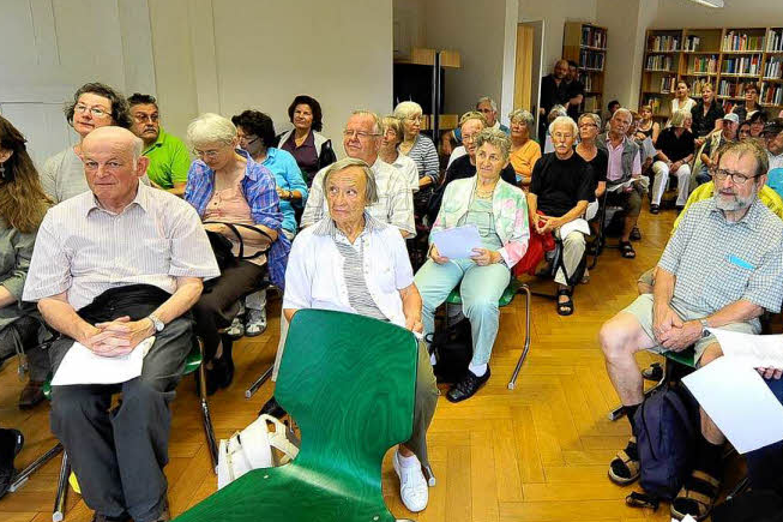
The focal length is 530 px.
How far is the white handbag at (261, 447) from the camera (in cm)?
159.4
